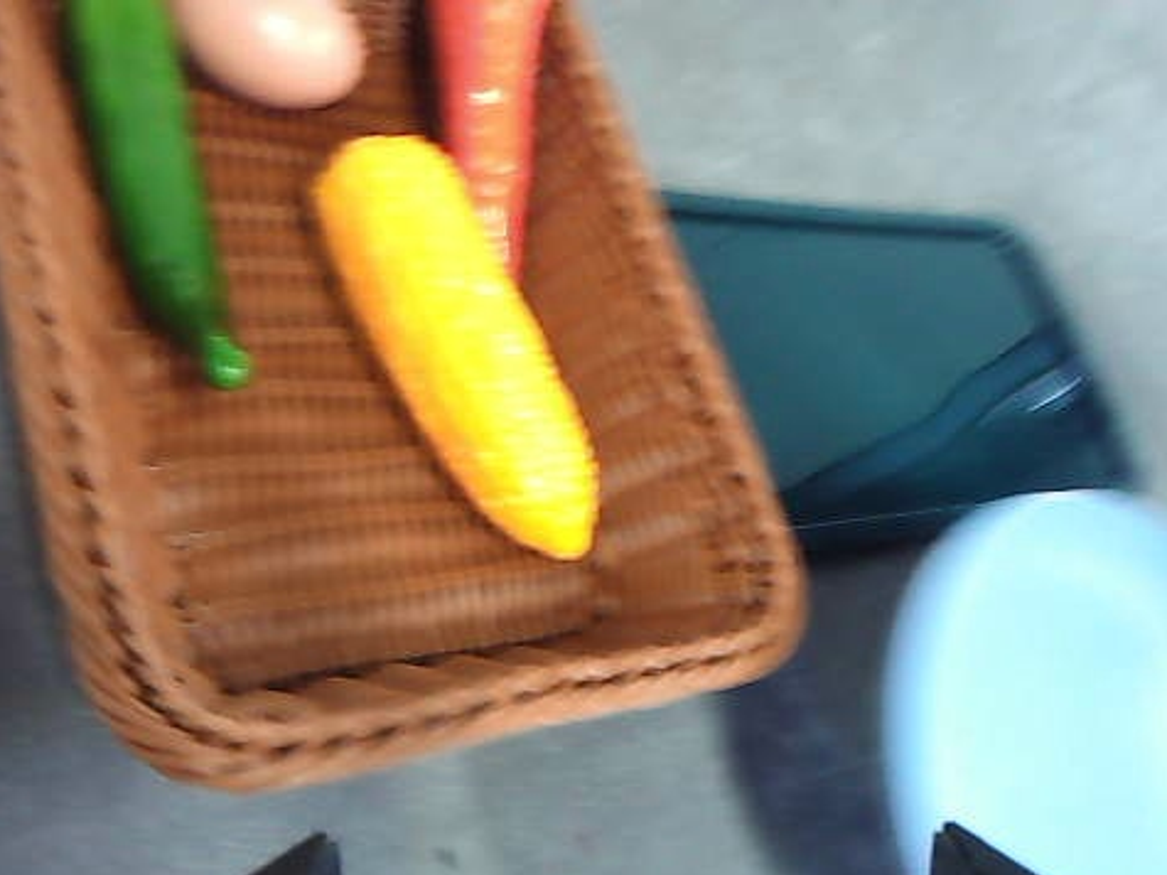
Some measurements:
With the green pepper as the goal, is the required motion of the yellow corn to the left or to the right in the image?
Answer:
left
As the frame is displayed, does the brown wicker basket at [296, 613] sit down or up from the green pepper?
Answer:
down
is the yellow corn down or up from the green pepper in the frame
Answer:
down
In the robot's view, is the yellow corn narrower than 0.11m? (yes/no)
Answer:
Yes
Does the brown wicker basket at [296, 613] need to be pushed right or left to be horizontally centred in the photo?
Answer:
right
